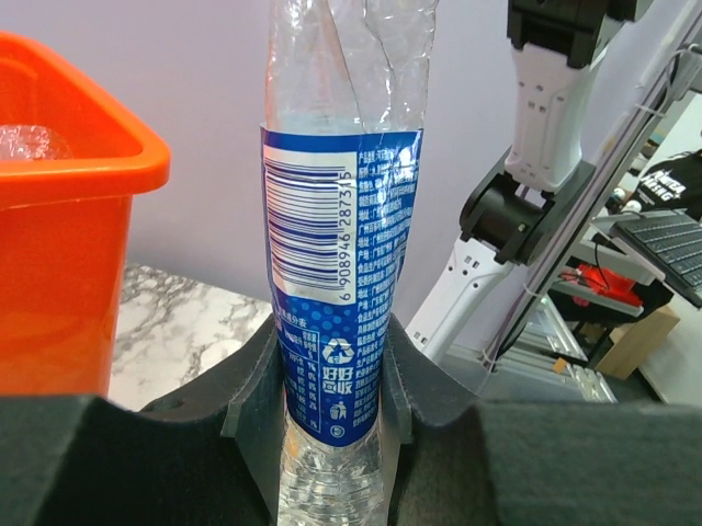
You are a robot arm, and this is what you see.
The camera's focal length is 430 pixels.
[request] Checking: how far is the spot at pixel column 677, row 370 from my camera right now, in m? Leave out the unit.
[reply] 2.331
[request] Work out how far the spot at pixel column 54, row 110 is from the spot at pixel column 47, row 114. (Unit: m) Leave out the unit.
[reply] 0.017
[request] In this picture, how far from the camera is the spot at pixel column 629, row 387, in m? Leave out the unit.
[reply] 2.517
